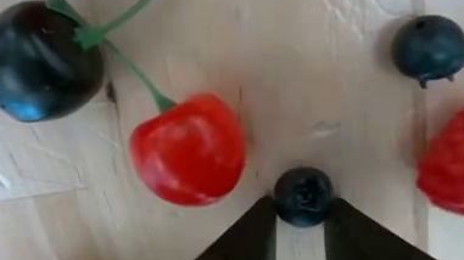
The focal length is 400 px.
1. Imagine sliding the black cherry located at [38, 61] to where the blueberry located at [432, 50] is: how far left/right, up/down and forward/back does it go, by the camera's axes?
a: left 77 millimetres, then up 4 millimetres, then forward 7 millimetres b: right 77 millimetres, then up 4 millimetres, then forward 7 millimetres
b
2. In the camera's frame, what displacement brings the red cherry located at [188, 150] to where the blueberry located at [432, 50] is? Give left/right, up/down and forward/back.
a: left 49 millimetres, then down 20 millimetres, then forward 3 millimetres b: left 49 millimetres, then up 20 millimetres, then forward 3 millimetres c: right 49 millimetres, then down 20 millimetres, then forward 3 millimetres d: right 49 millimetres, then up 20 millimetres, then forward 3 millimetres
d
3. For a robot that picked up the small dark berry, which way would it carry it to reach the blueberry, left or right in the frame?
a: left b: right
b
4. Pick down or up: on screen, which way is the blueberry from the small dark berry?
a: down b: up
b
5. Is the small dark berry less than 30 millimetres in width?
a: Yes b: No
a
